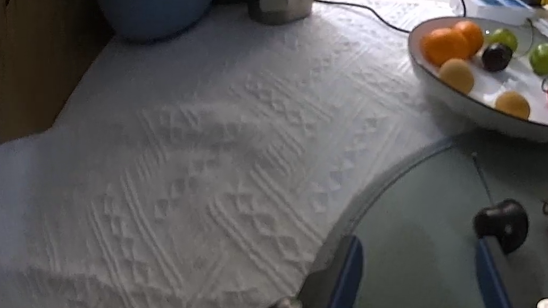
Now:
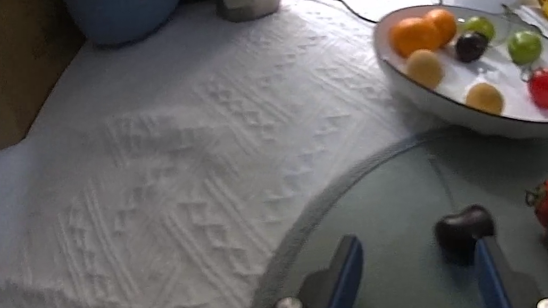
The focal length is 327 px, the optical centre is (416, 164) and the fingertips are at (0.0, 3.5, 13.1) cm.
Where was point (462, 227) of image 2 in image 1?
[500, 219]
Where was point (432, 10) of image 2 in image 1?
[460, 22]
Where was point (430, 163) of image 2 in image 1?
[472, 159]
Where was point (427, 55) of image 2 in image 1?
[459, 63]
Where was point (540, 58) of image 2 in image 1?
out of view
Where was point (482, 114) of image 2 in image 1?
[512, 118]
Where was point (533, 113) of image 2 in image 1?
out of view
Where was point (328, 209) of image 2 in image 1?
[373, 202]
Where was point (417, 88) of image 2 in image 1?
[452, 92]
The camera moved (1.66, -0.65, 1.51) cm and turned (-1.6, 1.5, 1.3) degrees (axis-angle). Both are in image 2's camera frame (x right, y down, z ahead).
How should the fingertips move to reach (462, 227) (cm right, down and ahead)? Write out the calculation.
In image 1: (500, 219)
Lens distortion: small
Corrected for the turn = (500, 219) rotated by (1.6, -1.5, -1.3) degrees = (492, 208)
Shift in x = 492 - 462 = 30 px
Pixels from centre = 492 - 416 = 76 px
Depth = (focal length · move right - pixels from centre · move ahead) / shift = (327 · 1.66 - 76 · 1.51) / 30 = (542.82 - 114.76) / 30 = 428.06 / 30 = 14.3 cm
Right of the camera = (x - centre x) · depth / focal length = (462 - 416) · 14.3 / 327 = 2.0 cm
Down from the camera = (y - centre y) · depth / focal length = (227 - 164) · 14.3 / 327 = 2.8 cm
From the fingertips = (right, down, depth) - fingertips = (2.0, 2.8, 14.3) - (0.0, 3.5, 13.1) = (2.0, -0.7, 1.2) cm
Between the fingers? maybe
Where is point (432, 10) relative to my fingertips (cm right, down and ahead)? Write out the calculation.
In image 1: (460, 22)
Lens distortion: too large to triangulate
Depth ≈ 28.2 cm
Right of the camera ≈ 1.5 cm
Down from the camera ≈ -14.4 cm
From the fingertips = (right, down, depth) - fingertips = (1.5, -14.4, 28.2) - (0.0, 3.5, 13.1) = (1.5, -17.9, 15.1) cm
Between the fingers? no
